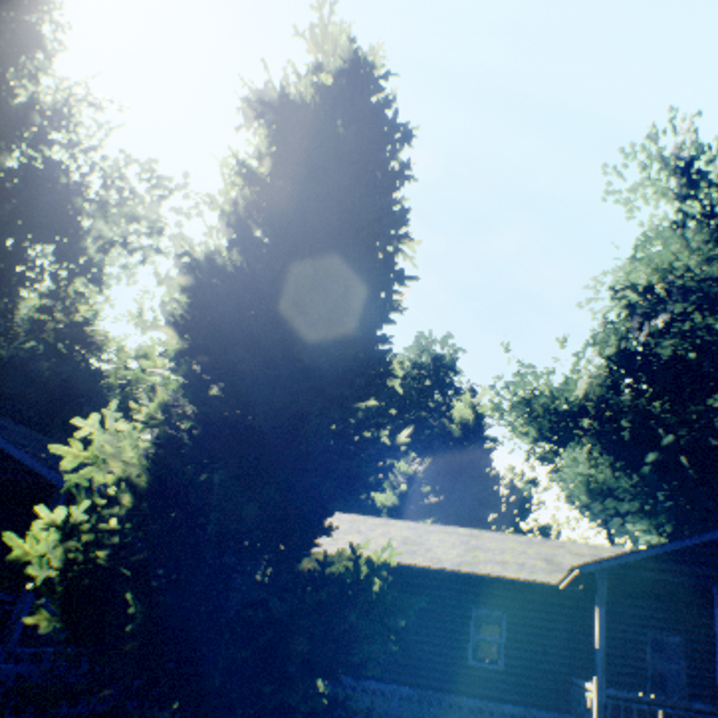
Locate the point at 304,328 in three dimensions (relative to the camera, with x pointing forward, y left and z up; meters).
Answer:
(10.02, 0.84, 0.46)

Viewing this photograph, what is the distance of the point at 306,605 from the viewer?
332 inches

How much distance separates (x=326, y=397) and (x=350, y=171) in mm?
5419

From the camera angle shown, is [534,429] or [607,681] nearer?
[607,681]

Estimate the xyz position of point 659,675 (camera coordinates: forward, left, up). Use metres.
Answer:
(25.52, -12.60, -13.28)

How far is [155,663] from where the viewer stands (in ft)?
25.6

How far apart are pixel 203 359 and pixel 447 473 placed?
52.3 metres

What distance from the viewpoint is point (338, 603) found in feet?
27.8

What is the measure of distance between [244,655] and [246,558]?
190 cm

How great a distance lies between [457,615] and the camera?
62.0ft

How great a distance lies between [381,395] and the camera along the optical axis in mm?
68398

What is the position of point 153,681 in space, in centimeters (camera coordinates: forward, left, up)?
(725, 236, -373)

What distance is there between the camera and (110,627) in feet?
27.7

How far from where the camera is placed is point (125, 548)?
8.53 m

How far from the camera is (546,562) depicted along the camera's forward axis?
1998 cm

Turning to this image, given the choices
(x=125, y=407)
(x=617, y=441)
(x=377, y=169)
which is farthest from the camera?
(x=125, y=407)

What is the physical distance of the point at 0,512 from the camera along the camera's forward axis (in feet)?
65.7

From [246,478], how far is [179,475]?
3.58ft

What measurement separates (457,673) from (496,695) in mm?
1254

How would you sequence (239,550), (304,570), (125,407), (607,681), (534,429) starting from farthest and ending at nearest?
(125,407) > (534,429) > (607,681) > (304,570) > (239,550)

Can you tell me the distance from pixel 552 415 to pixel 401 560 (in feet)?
53.2

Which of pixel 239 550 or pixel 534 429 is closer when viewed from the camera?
pixel 239 550

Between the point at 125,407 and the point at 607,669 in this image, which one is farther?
the point at 125,407
